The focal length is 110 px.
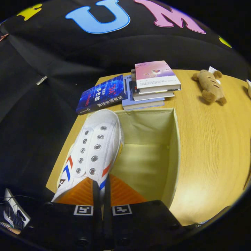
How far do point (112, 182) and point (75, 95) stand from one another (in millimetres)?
978

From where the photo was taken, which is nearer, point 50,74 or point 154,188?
point 154,188

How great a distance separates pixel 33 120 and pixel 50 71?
0.486 meters

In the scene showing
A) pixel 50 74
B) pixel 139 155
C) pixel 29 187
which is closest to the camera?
pixel 139 155

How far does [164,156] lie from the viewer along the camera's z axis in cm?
30.6

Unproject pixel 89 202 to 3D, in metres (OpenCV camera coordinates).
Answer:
(-0.026, 0.073, 0.071)

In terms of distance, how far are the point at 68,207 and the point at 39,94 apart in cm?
93.4

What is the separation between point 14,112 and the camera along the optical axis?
1.606 feet

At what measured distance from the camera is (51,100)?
772 millimetres

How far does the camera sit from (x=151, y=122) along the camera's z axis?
244 mm

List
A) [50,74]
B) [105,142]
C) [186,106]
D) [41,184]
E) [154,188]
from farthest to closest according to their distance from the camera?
[50,74]
[41,184]
[186,106]
[154,188]
[105,142]

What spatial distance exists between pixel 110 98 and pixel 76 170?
38.3cm

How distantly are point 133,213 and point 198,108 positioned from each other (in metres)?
0.435

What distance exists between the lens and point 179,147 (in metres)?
0.153

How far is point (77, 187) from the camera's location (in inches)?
3.68

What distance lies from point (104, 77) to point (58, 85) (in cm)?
40.8

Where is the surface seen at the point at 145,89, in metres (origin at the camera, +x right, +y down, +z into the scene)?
(0.074, -0.147, 0.386)

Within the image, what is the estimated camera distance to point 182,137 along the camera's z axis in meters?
0.330

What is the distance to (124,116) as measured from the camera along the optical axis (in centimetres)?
24.6

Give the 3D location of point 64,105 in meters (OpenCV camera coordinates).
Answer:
(-0.522, -0.207, 0.892)

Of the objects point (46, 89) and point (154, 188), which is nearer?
point (154, 188)

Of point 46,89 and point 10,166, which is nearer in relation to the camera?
point 10,166

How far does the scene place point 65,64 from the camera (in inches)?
26.73
